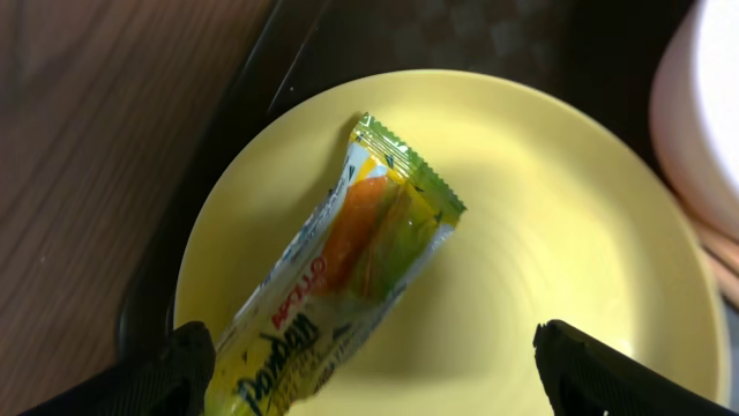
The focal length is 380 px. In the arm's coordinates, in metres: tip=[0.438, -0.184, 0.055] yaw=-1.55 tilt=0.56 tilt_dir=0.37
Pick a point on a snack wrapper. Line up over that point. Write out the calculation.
Snack wrapper: pixel (373, 232)
Spot straight below the gripper: (396, 305)
Gap right in the picture ≈ -0.008 m
Gap up in the picture ≈ 0.028 m
Picture right, in the arm's axes = (cos(yaw), sin(yaw)) = (cos(-1.55), sin(-1.55)) = (0.021, -1.000)
Picture up, in the arm's axes = (-sin(yaw), cos(yaw)) = (1.000, 0.021)
Move = gap right × picture right + gap up × picture up = -0.008 × (0.021, -1.000) + 0.028 × (1.000, 0.021) = (0.028, 0.009) m
Goal = tip + move = (0.438, -0.184) + (0.028, 0.009) = (0.466, -0.175) m
Distance to move = √(0.028² + 0.009²) = 0.029 m
Lined up before moving (within 0.02 m)? 0.029 ≥ 0.02, so no
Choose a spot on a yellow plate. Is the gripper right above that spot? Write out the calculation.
Yellow plate: pixel (570, 249)
Spot straight below the gripper: (396, 305)
Gap right in the picture ≈ 0.063 m
Gap up in the picture ≈ 0.023 m
Picture right, in the arm's axes = (cos(yaw), sin(yaw)) = (cos(-1.55), sin(-1.55)) = (0.021, -1.000)
Picture up, in the arm's axes = (-sin(yaw), cos(yaw)) = (1.000, 0.021)
Move = gap right × picture right + gap up × picture up = 0.063 × (0.021, -1.000) + 0.023 × (1.000, 0.021) = (0.024, -0.063) m
Goal = tip + move = (0.438, -0.184) + (0.024, -0.063) = (0.462, -0.247) m
Distance to move = √(0.024² + (-0.063)²) = 0.067 m
Lined up (within 0.02 m)? 0.067 ≥ 0.02, so no
